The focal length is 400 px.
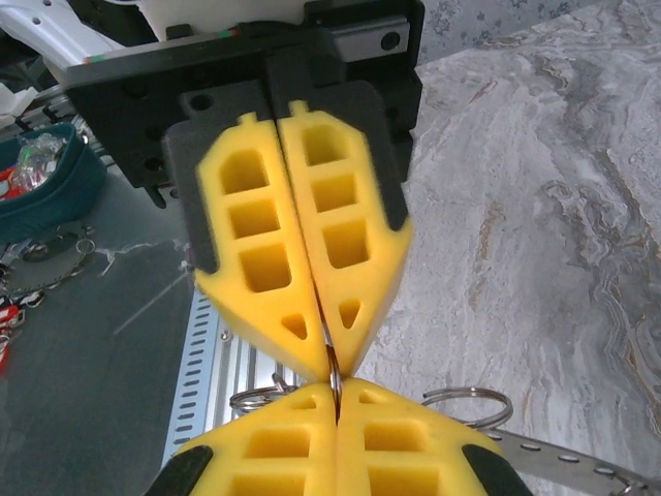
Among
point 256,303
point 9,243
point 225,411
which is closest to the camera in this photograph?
point 256,303

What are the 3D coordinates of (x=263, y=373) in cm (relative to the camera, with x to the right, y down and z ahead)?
(-6.4, 11.8, 37.9)

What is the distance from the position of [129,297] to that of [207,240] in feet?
1.585

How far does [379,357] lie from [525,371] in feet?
0.377

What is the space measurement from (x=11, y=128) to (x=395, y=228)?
133.6 centimetres

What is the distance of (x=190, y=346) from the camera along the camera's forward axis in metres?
0.428

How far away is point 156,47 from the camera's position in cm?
10.5

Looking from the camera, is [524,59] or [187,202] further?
[524,59]

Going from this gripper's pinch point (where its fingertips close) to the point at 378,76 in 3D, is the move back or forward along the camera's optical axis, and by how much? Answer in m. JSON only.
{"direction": "forward", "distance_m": 0.038}

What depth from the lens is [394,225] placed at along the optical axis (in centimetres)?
9.3

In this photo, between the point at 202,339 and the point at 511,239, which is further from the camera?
the point at 202,339

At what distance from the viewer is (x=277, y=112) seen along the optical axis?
0.099m

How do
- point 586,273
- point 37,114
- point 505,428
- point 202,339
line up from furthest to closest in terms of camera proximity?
point 37,114, point 202,339, point 586,273, point 505,428

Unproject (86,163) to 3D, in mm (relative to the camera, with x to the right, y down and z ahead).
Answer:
(-407, -140, 663)

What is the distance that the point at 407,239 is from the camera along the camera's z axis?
3.68 inches

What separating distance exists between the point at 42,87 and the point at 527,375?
142.6cm

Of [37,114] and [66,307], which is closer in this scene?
[66,307]

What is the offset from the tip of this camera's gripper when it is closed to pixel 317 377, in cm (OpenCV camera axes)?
(-0.4, -0.7, -0.4)

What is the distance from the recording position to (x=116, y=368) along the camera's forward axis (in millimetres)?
447

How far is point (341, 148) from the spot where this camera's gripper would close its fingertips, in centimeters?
6.0

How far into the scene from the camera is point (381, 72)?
0.131 metres

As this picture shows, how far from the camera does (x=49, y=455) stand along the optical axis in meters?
0.409

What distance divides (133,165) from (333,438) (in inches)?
4.08

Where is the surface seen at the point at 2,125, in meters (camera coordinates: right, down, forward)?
(-0.870, -0.325, 1.056)

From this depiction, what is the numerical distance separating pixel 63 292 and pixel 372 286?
2.016 ft

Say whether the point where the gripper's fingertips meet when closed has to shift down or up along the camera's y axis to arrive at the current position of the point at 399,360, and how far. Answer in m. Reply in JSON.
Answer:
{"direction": "down", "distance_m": 0.059}

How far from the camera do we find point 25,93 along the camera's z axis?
1101 mm
